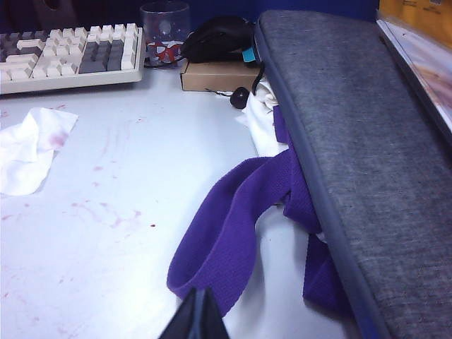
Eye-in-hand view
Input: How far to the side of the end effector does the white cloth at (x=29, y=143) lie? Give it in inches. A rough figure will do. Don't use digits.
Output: Left nine inches
